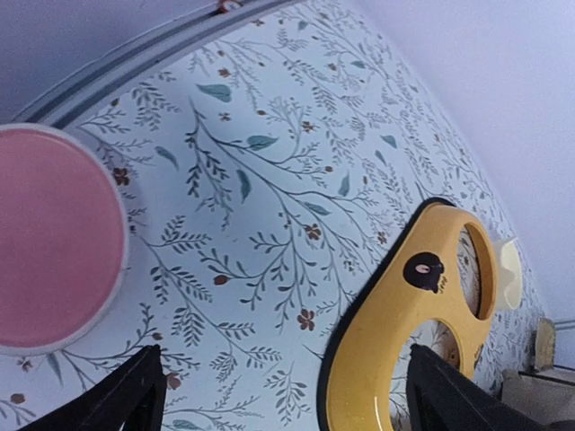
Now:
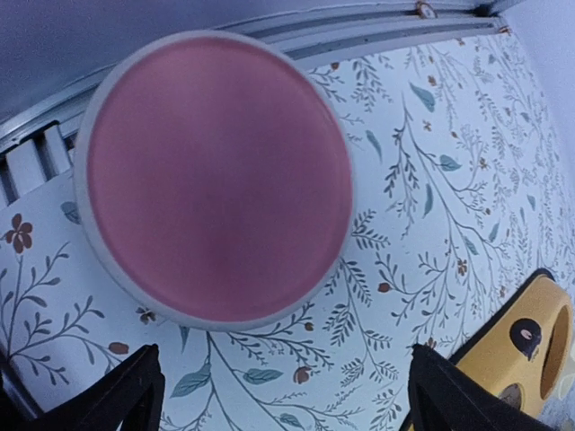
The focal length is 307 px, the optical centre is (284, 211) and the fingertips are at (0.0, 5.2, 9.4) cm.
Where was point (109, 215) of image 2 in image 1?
out of view
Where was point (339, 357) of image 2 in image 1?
[202, 356]
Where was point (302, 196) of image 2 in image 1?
[73, 231]
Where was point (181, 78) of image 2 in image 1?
out of view
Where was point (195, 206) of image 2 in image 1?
out of view
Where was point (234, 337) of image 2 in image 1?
[95, 363]
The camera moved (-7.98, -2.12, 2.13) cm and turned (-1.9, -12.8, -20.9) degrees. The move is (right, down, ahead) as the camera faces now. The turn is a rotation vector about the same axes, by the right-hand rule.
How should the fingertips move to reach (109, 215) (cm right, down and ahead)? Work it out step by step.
In image 1: out of view, so can't triangulate
Depth ≈ 9.4 cm
Right of the camera ≈ -6.0 cm
Down from the camera ≈ 0.2 cm
Offset = (right, down, depth) - fingertips = (-6.0, 0.2, 9.4) - (0.0, 5.2, 9.4) = (-6.0, -5.0, 0.0) cm
Would closing now pinch that exact spot? no
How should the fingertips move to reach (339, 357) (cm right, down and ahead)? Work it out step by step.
In image 1: (202, 356)
Lens distortion: too large to triangulate
Depth ≈ 18.2 cm
Right of the camera ≈ 3.6 cm
Down from the camera ≈ 9.5 cm
Offset = (right, down, depth) - fingertips = (3.6, 9.5, 18.2) - (0.0, 5.2, 9.4) = (3.6, 4.3, 8.8) cm
Would closing now pinch that exact spot? no
